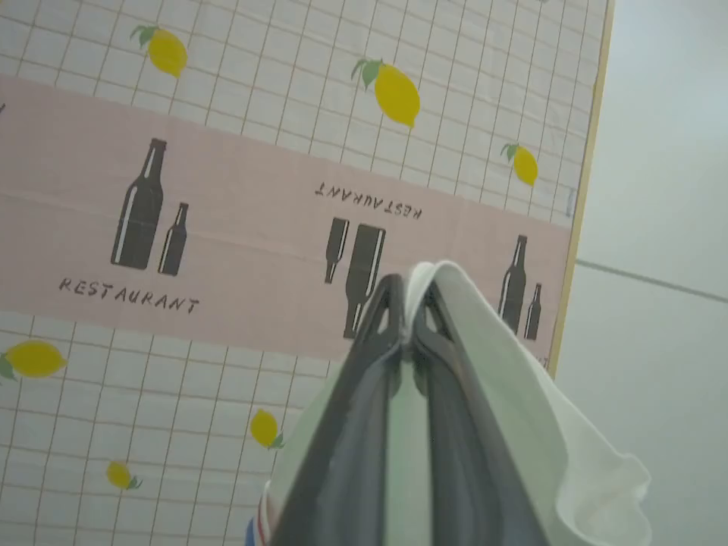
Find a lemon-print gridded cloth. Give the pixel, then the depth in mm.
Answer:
[249, 91], 492 mm

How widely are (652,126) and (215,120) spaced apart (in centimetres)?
86.9

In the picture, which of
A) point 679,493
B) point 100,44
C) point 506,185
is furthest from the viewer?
point 679,493

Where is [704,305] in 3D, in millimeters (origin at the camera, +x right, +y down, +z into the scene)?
(849, 84, 858)

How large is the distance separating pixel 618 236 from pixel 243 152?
2.503 ft

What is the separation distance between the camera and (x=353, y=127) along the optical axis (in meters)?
0.52

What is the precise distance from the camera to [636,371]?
0.82m

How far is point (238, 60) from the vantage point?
1.598ft

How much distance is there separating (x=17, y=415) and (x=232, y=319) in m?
0.27

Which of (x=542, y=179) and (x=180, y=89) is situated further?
(x=542, y=179)

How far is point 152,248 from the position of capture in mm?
479

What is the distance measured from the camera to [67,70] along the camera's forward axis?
1.470 ft

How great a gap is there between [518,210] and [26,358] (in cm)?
68.7

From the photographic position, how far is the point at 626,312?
81.1 cm

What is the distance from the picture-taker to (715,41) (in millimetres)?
770

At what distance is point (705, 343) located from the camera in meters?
0.87

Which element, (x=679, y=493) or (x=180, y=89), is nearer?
(x=180, y=89)

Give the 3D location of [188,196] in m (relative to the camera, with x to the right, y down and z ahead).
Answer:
(-0.221, -0.097, 0.484)
